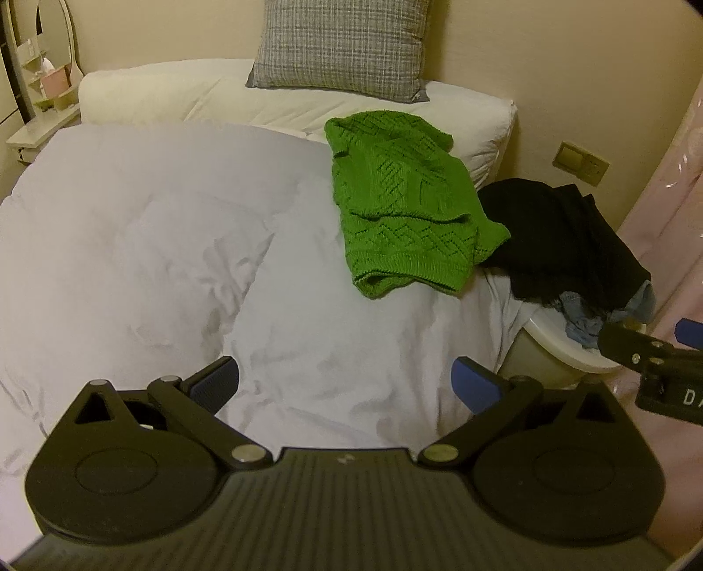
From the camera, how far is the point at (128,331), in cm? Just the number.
43.3
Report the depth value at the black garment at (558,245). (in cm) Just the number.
50.5
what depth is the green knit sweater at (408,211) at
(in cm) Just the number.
49.6
